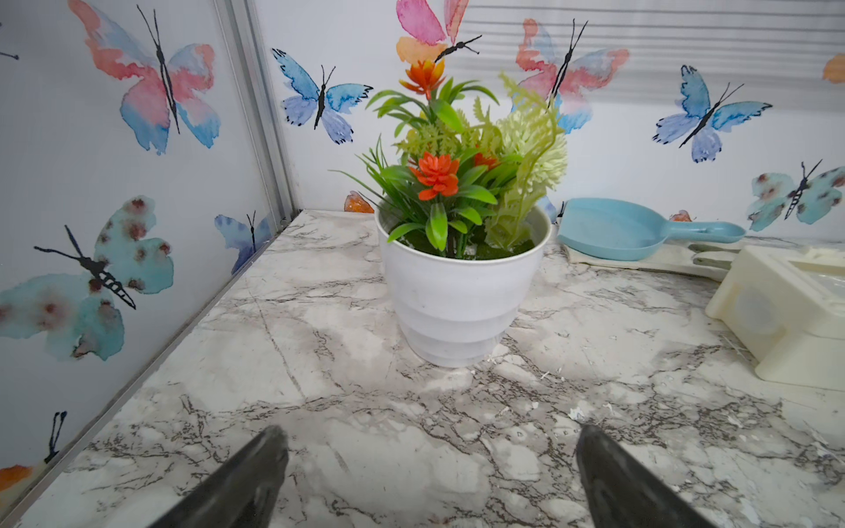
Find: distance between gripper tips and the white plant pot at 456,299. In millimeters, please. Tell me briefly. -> The gap is 97 millimetres.
